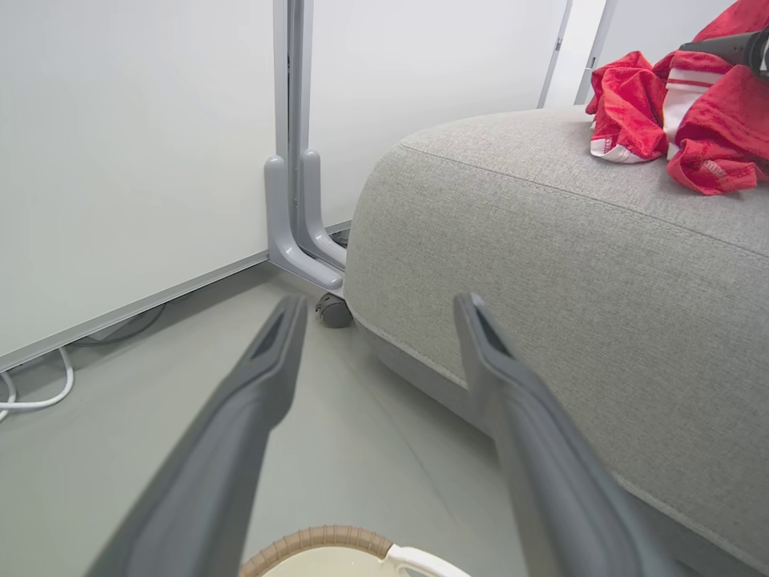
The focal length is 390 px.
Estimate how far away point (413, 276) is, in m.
0.410
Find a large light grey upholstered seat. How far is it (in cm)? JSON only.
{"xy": [700, 311], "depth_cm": 26.1}
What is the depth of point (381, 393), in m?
0.553
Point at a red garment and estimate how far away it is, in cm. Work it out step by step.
Pixel: (690, 109)
Edges: (707, 194), (736, 67)
Apparent size = sqrt((736 - 707)^2 + (194 - 67)^2) = 130 px
True size: about 10.1 cm
Distance = focal length * true size / apparent size = 390 * 10.1 / 130 = 30.3 cm
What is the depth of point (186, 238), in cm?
56.0
